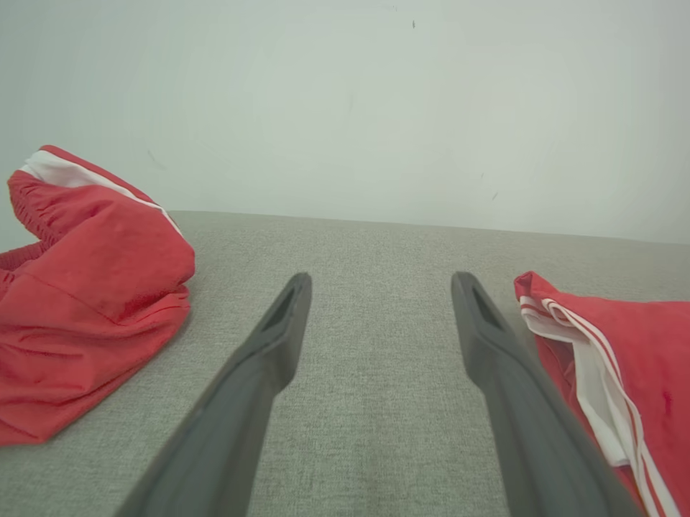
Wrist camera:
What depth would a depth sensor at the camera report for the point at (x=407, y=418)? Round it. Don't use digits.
eight inches
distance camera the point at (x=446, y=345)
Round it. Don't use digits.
ten inches
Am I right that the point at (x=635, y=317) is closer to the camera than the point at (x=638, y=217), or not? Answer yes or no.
yes
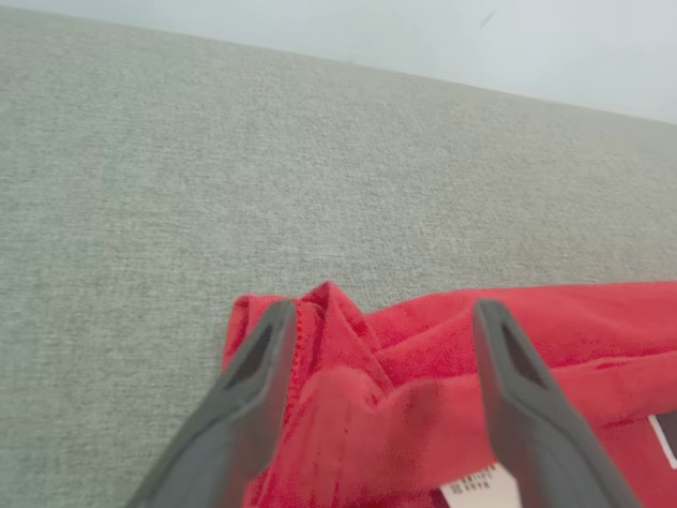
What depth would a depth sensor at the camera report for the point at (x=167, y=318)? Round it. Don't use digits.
six inches
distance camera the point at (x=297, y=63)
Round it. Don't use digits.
twelve inches
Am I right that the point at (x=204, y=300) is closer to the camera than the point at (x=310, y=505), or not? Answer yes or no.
no
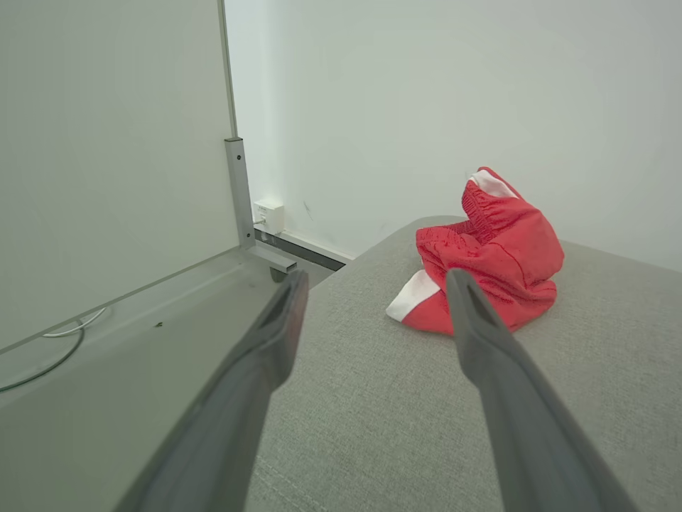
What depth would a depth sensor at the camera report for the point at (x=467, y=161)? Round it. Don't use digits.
twenty-seven inches
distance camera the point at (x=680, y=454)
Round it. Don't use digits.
seven inches
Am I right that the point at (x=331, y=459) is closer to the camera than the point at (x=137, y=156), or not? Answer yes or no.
yes
